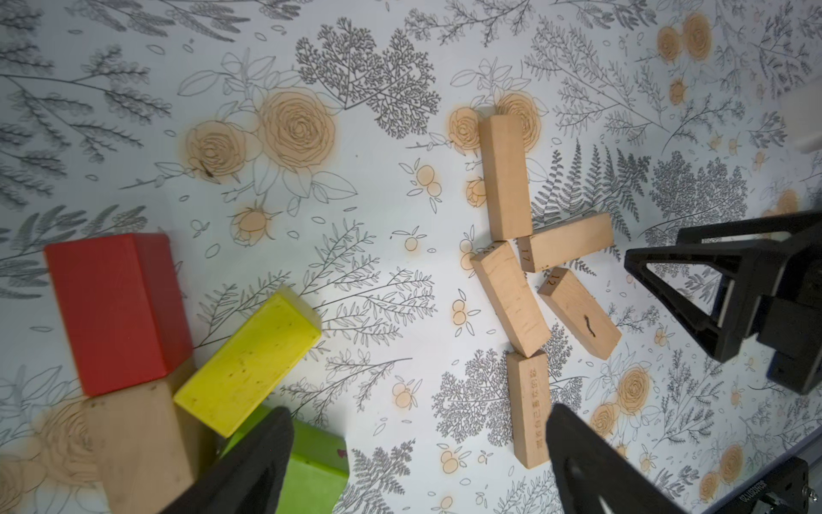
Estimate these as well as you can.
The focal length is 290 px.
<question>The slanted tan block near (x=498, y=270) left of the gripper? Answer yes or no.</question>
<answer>No.</answer>
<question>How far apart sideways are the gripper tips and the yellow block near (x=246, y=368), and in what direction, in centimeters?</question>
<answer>8 left</answer>
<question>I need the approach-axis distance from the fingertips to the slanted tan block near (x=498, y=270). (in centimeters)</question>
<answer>10</answer>
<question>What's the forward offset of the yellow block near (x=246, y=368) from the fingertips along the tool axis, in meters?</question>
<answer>0.03</answer>
